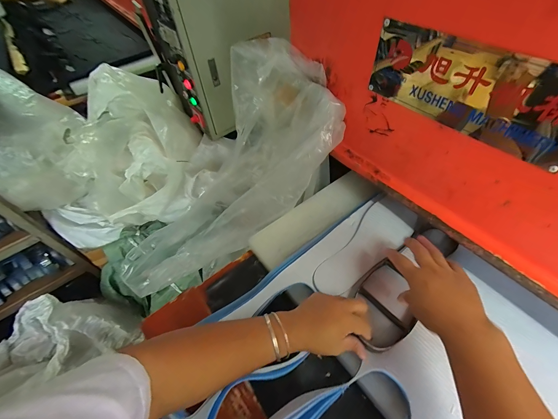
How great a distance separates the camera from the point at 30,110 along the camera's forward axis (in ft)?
2.425

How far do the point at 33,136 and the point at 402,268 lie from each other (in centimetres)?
113.1

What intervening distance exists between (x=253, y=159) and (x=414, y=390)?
1.851 ft

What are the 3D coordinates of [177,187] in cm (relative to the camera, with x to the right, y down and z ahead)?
(-37.7, -8.1, 92.7)

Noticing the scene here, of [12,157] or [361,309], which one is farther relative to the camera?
[12,157]

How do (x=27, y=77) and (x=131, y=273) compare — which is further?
(x=27, y=77)

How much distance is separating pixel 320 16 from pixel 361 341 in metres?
0.576

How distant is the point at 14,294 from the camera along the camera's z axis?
1.026 metres

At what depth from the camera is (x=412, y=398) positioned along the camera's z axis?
1.137ft

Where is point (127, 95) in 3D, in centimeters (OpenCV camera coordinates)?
(-52.7, -39.8, 87.2)

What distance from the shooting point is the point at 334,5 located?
470mm

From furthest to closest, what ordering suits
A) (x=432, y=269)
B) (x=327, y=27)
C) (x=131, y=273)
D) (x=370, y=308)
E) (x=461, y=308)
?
(x=131, y=273)
(x=327, y=27)
(x=370, y=308)
(x=432, y=269)
(x=461, y=308)

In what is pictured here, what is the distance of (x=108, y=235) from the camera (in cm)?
100.6

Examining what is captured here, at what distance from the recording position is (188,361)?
0.995ft

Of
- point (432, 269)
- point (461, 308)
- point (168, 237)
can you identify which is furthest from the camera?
point (168, 237)

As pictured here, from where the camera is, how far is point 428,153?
407 millimetres

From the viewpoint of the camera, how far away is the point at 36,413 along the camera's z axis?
18.7 cm

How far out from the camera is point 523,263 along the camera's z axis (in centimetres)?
36.5

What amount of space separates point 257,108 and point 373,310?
0.472 metres

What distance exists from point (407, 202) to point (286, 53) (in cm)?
38.5

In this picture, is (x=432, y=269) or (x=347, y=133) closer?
(x=432, y=269)

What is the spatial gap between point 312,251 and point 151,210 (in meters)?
0.634

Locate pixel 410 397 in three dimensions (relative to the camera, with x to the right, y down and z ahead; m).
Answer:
(0.183, 0.260, 0.348)
